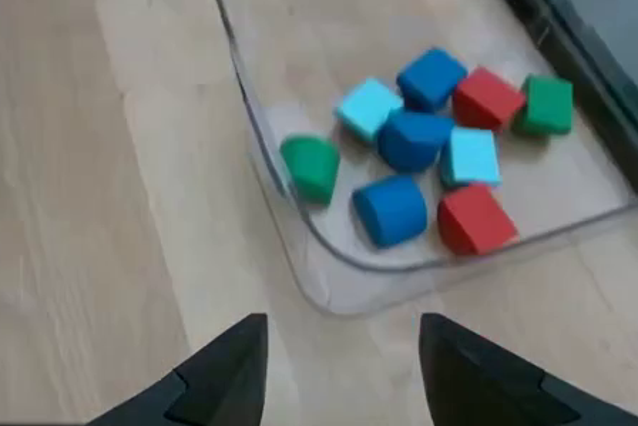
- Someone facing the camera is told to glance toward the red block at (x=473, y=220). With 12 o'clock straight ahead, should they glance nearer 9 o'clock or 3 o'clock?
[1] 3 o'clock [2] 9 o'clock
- 2
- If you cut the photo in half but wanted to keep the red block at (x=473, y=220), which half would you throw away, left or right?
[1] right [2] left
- 2
